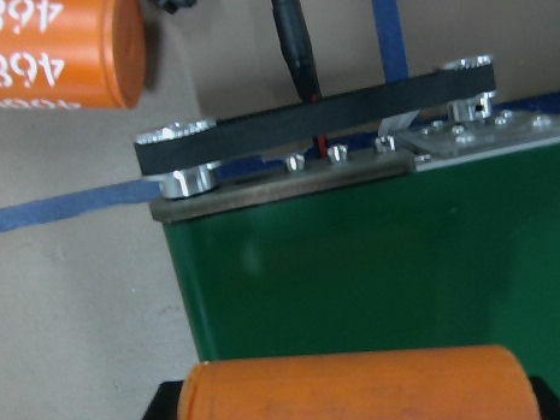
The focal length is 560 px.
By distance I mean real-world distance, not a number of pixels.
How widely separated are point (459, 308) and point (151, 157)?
107mm

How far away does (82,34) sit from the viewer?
0.179m

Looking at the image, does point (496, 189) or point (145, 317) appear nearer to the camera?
point (496, 189)

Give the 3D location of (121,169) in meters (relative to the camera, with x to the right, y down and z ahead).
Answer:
(-0.066, -0.017, 0.236)

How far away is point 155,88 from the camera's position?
0.745 feet

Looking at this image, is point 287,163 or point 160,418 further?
point 287,163

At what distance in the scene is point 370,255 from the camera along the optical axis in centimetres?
17.1

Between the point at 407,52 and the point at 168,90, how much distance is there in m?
0.099

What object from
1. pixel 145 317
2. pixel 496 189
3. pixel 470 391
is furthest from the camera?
pixel 145 317

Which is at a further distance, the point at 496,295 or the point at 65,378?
the point at 65,378

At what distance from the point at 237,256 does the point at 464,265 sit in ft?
0.231

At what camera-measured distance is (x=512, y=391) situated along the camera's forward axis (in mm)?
116

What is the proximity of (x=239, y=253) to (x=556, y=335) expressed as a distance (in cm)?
10.7

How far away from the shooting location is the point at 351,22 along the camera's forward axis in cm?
22.2

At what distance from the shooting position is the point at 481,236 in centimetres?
17.1

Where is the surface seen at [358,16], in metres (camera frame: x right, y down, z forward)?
(0.032, -0.078, 0.222)

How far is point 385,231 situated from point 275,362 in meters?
0.058

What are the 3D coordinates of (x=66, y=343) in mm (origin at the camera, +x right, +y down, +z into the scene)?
(-95, 60, 255)

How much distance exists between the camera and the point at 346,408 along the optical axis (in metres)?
0.115

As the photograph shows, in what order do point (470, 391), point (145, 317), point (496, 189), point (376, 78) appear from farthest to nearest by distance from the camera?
point (145, 317), point (376, 78), point (496, 189), point (470, 391)

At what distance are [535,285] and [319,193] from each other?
0.076 metres

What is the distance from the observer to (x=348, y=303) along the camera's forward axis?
0.574ft

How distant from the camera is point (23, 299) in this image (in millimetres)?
250
